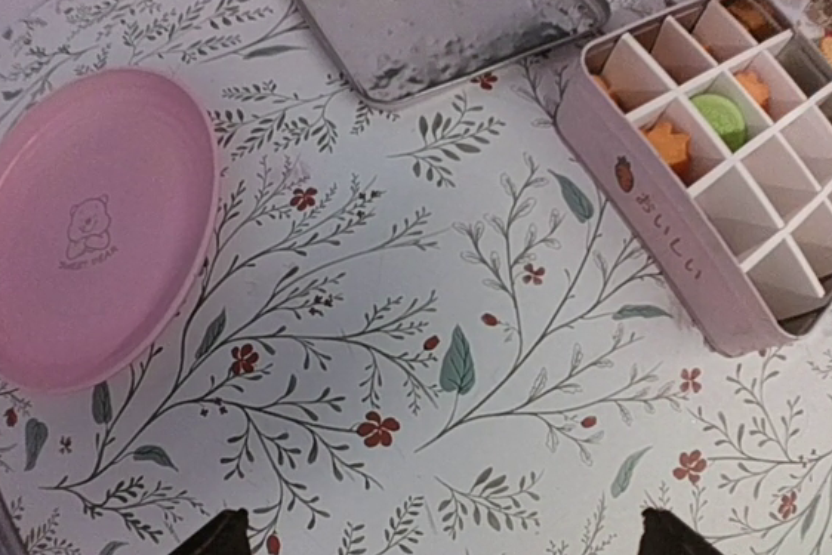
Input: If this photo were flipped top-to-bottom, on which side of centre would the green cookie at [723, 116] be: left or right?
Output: Right
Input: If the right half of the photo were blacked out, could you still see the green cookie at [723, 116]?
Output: No
